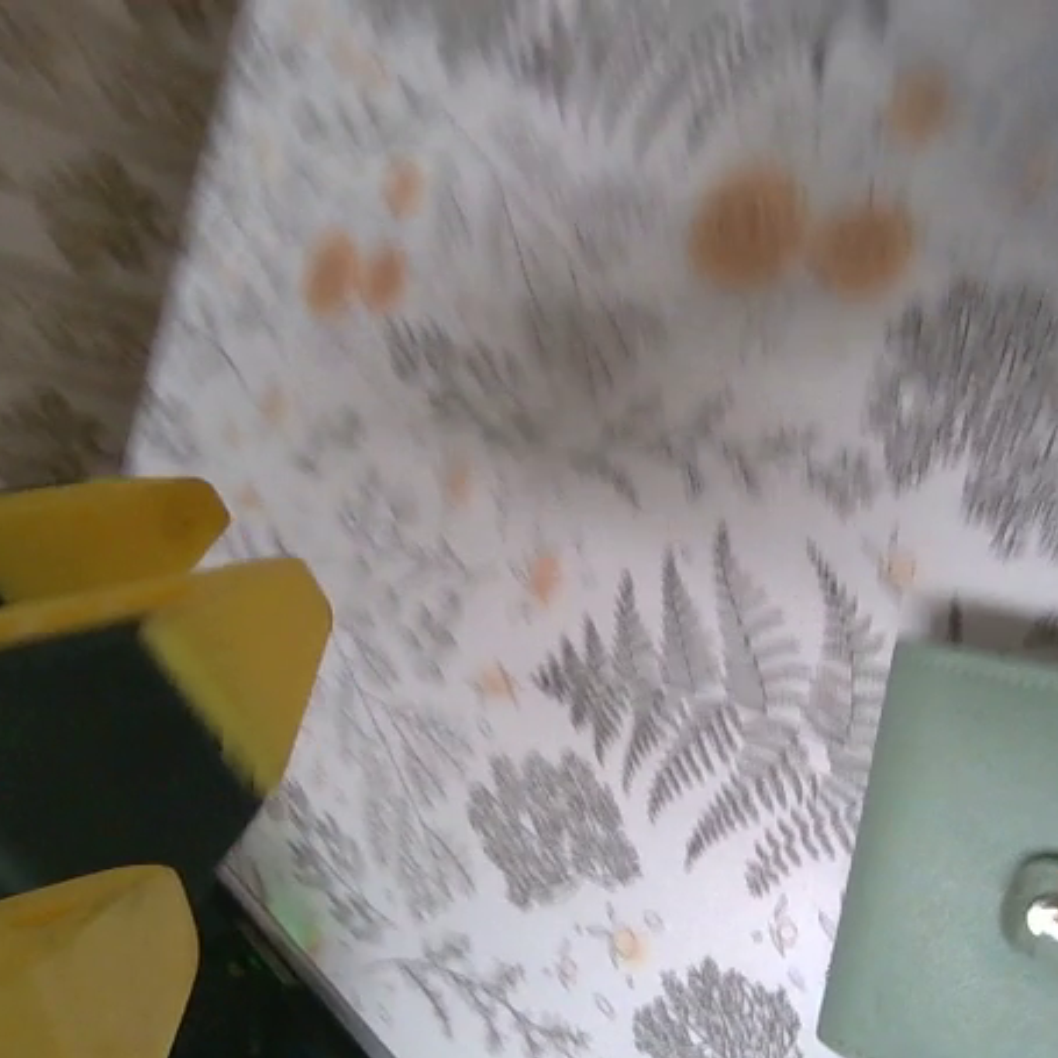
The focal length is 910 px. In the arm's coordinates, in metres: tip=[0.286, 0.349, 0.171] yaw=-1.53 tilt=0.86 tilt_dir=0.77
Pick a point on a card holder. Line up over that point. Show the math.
Card holder: pixel (1014, 768)
Where the gripper would land: (1025, 785)
Gap right in the picture ~ -0.002 m
Gap up in the picture ~ 0.004 m
Picture right, in the arm's axes = (cos(yaw), sin(yaw)) = (cos(-1.53), sin(-1.53)) = (0.041, -0.999)
Picture up, in the arm's axes = (-sin(yaw), cos(yaw)) = (0.999, 0.041)
Move = gap right * picture right + gap up * picture up = -0.002 * (0.041, -0.999) + 0.004 * (0.999, 0.041) = (0.004, 0.002) m
Goal = tip + move = (0.286, 0.349) + (0.004, 0.002) = (0.290, 0.351) m
Length of the move = sqrt(0.004**2 + 0.002**2) = 0.004 m
Lined up already (within 0.02 m)? 0.004 < 0.02, so yes
